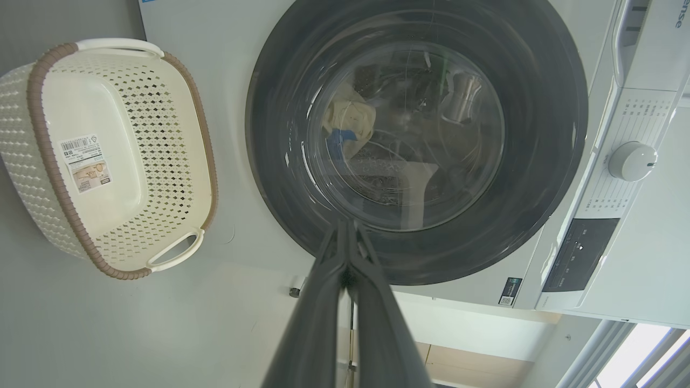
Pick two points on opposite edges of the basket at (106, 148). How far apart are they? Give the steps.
Actual size ~ 27.5 cm
Opposite edges: (72, 44), (149, 274)
Apparent size = sqrt((149 - 72)**2 + (274 - 44)**2) = 243 px
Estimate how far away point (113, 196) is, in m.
0.413
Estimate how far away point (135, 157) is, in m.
0.440
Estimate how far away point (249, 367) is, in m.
0.935
